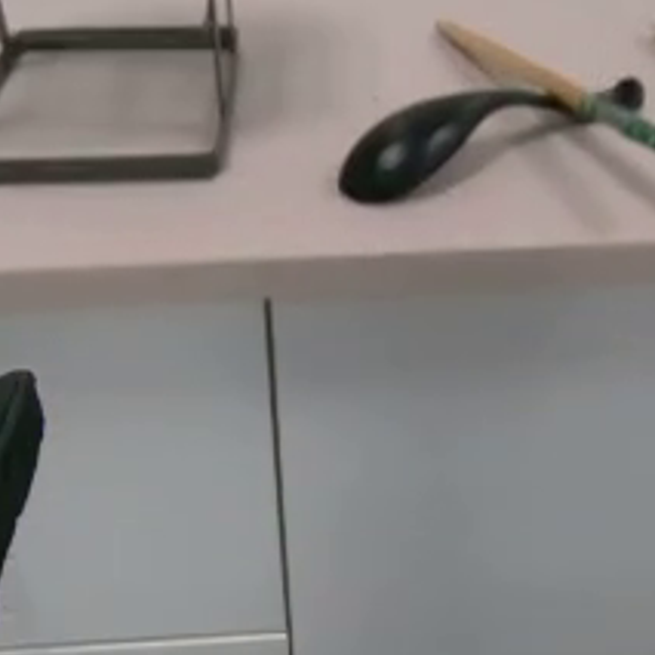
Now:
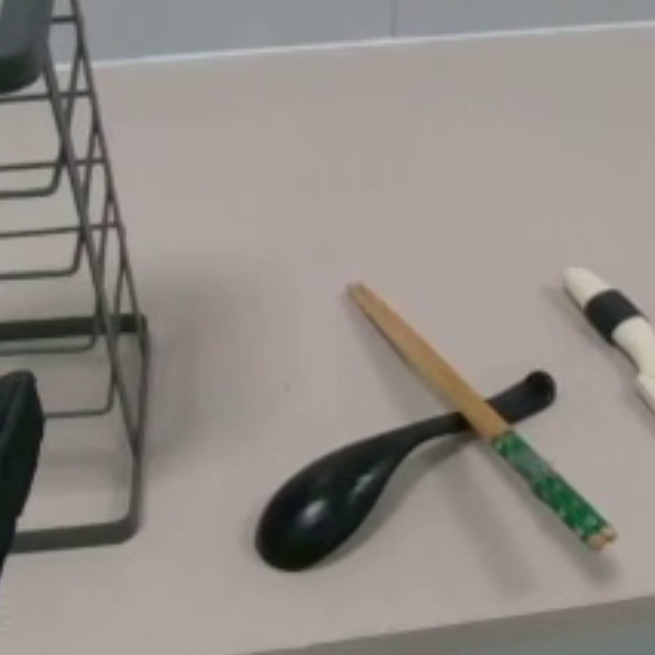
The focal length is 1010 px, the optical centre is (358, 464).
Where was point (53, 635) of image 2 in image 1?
[134, 236]
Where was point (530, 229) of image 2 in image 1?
[622, 0]
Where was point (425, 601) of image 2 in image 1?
[505, 229]
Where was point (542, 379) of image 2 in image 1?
[631, 86]
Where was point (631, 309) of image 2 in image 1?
out of view
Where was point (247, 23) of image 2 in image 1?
out of view
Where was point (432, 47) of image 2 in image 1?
out of view
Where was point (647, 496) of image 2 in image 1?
out of view
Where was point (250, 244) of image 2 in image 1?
out of view
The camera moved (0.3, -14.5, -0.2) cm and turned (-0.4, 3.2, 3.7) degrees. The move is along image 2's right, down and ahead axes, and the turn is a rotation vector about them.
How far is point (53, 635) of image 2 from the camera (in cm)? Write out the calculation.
In image 1: (134, 236)
Lens distortion: small
Without the rotation = (134, 236) rotated by (0.4, -3.2, -3.7) degrees = (59, 242)
Parallax in y = 242 - 635 = -393 px
Pixels from centre = 242 - 464 = -222 px
Depth = (focal length · move down - pixels from centre · move ahead) / parallax = (1010 · (-14.5) - (-222) · (-0.2)) / (-393) = (-14645 - 44.4) / (-393) = -14689.4 / (-393) = 37.4 cm
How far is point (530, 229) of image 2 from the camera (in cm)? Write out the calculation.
In image 1: (622, 0)
Lens distortion: small
Without the rotation = (622, 0) rotated by (0.4, -3.2, -3.7) degrees = (533, -17)
Parallax in y = -17 - 229 = -246 px
Pixels from centre = -17 - 464 = -481 px
Depth = (focal length · move down - pixels from centre · move ahead) / parallax = (1010 · (-14.5) - (-481) · (-0.2)) / (-246) = (-14645 - 96.2) / (-246) = -14741.2 / (-246) = 59.9 cm
